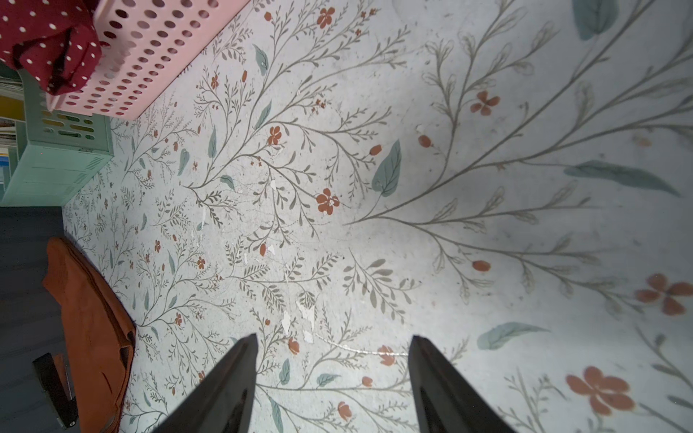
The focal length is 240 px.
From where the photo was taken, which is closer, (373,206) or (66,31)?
(373,206)

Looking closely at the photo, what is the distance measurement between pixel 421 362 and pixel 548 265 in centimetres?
8.3

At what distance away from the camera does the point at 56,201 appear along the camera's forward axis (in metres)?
0.558

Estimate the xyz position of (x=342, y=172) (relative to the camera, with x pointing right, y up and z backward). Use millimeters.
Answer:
(4, 28, -178)

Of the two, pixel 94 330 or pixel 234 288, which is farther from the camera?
pixel 94 330

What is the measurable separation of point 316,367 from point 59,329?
72.5cm

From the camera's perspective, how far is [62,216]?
1.971ft

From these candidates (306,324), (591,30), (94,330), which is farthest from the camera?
(94,330)

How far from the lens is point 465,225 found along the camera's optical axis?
136mm

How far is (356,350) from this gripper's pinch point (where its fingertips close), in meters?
0.088

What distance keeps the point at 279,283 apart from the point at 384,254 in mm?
102

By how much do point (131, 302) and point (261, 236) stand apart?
0.329 metres

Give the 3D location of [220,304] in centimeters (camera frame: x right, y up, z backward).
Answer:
(-12.5, -9.1, -26.1)

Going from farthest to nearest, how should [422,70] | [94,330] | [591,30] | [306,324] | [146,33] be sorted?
[94,330]
[146,33]
[306,324]
[422,70]
[591,30]

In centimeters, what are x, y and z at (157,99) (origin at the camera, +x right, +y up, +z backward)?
(-24.6, 14.5, -33.3)

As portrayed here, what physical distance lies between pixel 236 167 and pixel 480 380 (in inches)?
9.83

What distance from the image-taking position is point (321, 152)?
188mm

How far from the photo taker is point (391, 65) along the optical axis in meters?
0.157

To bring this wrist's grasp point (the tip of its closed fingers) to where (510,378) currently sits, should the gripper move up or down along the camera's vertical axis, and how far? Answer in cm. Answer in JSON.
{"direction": "down", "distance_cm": 3.0}

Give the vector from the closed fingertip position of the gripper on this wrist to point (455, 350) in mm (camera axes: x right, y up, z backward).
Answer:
(67, -23, -44)

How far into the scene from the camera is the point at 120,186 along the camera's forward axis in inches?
16.10

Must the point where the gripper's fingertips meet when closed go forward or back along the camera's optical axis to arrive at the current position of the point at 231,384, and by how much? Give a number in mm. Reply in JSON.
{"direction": "back", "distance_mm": 25}

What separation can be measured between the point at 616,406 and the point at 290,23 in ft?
0.972

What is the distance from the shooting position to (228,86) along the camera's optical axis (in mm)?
252

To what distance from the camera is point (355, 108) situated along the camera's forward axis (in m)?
0.172

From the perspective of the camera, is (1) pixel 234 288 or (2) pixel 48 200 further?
(2) pixel 48 200

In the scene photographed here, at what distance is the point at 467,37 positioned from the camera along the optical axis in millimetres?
134
